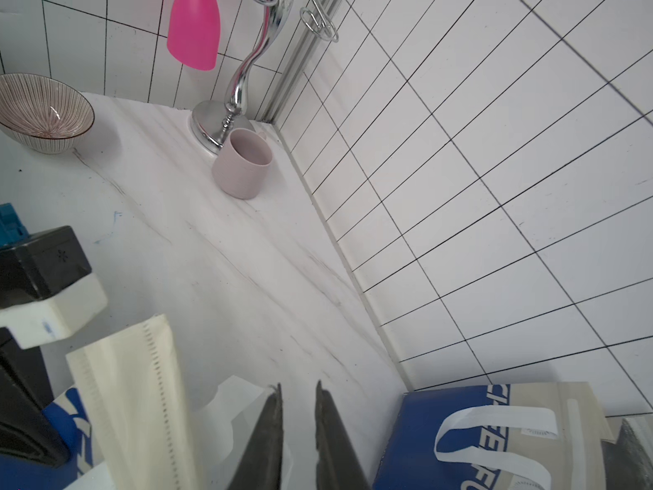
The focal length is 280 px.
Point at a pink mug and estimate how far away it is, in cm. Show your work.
Position in the image: (247, 161)
Opposite edges: (228, 194), (257, 134)
Span in the image = sqrt((257 - 228)**2 + (194 - 134)**2) = 67 px
Real span ~ 13.0 cm
Depth = focal length * real span / span in the image = 280 * 13.0 / 67 = 54.3 cm
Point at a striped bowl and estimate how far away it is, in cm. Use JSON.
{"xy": [42, 113], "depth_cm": 40.9}
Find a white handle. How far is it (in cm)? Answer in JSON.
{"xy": [498, 416], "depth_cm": 35.4}
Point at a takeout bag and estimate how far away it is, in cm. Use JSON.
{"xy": [498, 440], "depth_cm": 33.5}
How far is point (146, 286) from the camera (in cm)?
38.9
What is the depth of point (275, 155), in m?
0.695
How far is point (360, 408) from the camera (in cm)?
47.6
